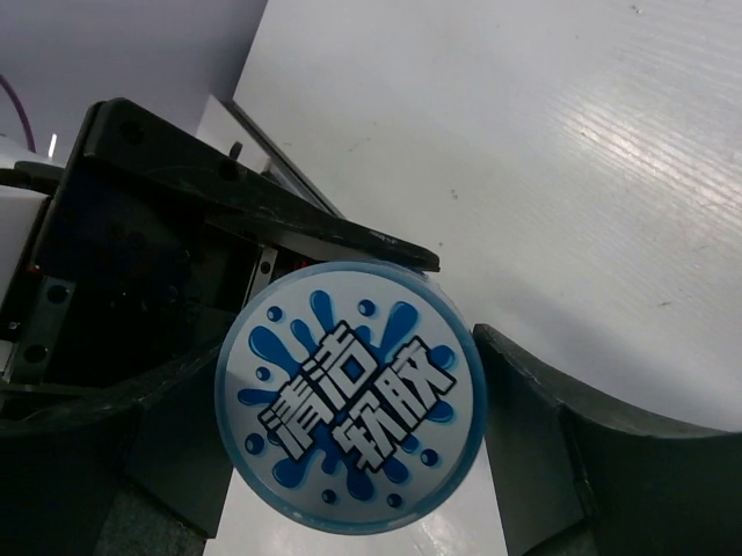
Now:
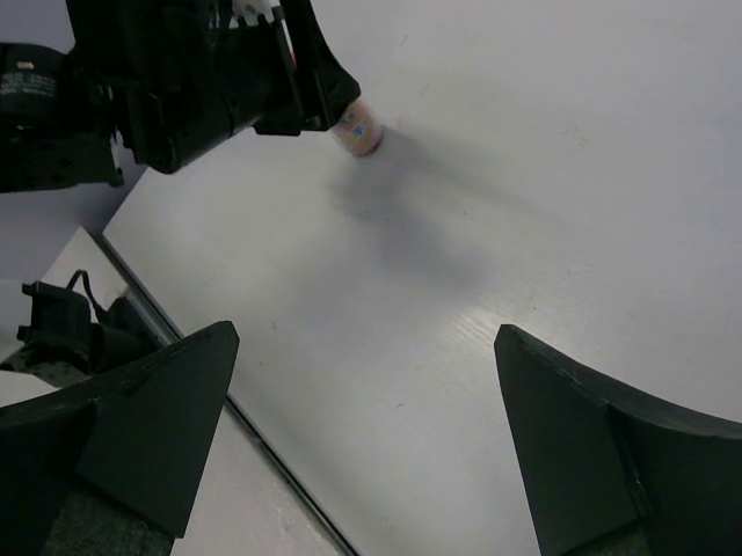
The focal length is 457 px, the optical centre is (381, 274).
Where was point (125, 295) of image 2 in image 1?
[269, 169]
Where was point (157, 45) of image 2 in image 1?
moved
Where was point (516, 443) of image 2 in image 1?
on the gripper
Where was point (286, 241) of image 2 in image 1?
[460, 73]
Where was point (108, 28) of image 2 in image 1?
moved
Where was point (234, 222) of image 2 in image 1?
[383, 58]
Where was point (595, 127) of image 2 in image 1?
out of view
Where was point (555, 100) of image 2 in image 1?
out of view
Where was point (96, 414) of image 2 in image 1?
on the gripper
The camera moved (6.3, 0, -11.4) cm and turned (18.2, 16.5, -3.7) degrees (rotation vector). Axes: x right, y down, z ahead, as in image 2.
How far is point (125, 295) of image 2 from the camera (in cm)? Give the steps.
In image 1: (269, 169)
Lens distortion: small
Without the rotation = (269, 169) rotated by (-18.2, -16.5, 3.7) degrees = (122, 301)
Parallax in y = 301 - 295 = 6 px, too small to triangulate
Depth ~ 59.2 cm
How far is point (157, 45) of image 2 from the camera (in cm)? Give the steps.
In image 1: it moved, so can't triangulate
Depth ~ 24.2 cm
